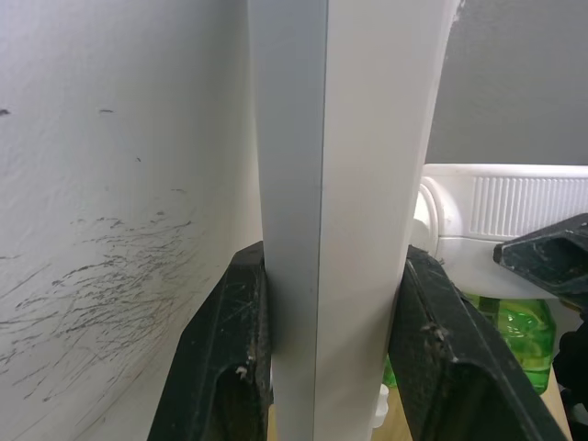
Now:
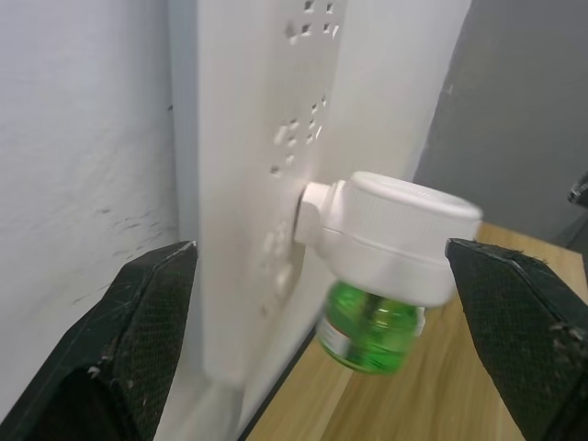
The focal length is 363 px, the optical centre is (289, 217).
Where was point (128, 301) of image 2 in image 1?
on the gripper
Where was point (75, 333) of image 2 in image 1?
on the gripper
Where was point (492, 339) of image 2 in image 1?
on the gripper
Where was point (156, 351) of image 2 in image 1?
on the gripper
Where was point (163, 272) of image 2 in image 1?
on the gripper
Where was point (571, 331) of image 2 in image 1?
on the gripper
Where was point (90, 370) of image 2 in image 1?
on the gripper
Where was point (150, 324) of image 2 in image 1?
on the gripper
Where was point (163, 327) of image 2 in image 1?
on the gripper
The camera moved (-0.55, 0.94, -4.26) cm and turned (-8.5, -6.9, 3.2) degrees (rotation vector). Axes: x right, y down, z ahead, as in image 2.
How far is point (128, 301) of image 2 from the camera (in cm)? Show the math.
In image 1: it moves with the camera, so can't triangulate
Depth by eye ≈ 6.7 cm
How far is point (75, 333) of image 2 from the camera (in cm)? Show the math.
In image 1: it moves with the camera, so can't triangulate
Depth by eye ≈ 6.3 cm
